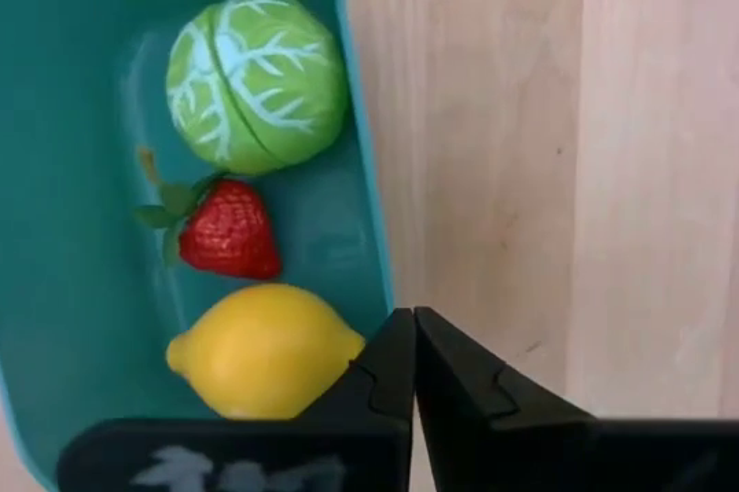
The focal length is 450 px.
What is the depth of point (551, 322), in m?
0.15
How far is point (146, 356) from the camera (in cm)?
15.0
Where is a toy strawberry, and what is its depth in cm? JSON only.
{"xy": [223, 242], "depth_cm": 13.7}
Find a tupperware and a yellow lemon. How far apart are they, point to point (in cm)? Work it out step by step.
Tupperware: pixel (46, 68), depth ≈ 13.0 cm
Yellow lemon: pixel (265, 351), depth ≈ 11.5 cm
Gap across the image ≈ 10.6 cm
Depth gap = 13.0 - 11.5 = 1.5 cm
Total distance = √(gap across the image² + depth gap²) = √(10.6² + 1.5²) = 10.7 cm
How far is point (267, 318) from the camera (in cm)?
11.9
